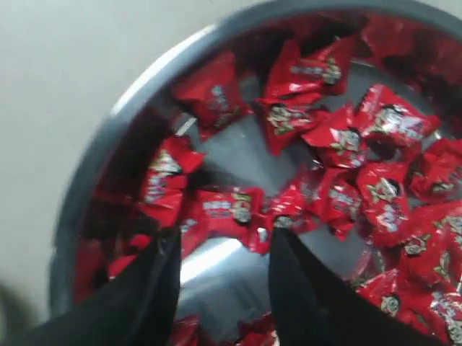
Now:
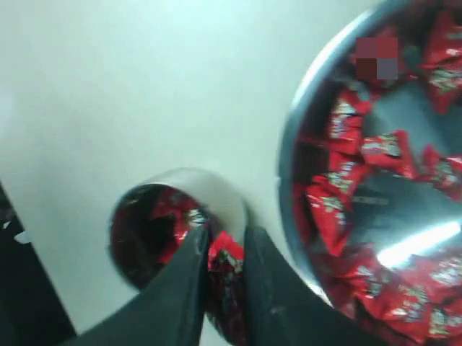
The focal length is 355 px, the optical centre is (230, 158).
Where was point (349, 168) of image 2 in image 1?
hidden
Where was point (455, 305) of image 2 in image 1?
out of view
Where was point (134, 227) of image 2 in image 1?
out of view
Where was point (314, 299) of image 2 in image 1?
on the gripper
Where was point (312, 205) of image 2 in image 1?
hidden
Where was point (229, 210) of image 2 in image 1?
out of view
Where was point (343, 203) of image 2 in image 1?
hidden
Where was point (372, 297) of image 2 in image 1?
out of view
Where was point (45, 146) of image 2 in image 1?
out of view
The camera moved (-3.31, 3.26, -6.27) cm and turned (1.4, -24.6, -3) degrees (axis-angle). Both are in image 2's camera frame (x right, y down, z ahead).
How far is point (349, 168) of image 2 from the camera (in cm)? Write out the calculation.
Match in image 1: hidden, so can't triangulate
Depth ≈ 21.8 cm
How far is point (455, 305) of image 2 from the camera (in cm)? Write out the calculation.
Match in image 1: out of view, so can't triangulate
Depth ≈ 20.6 cm
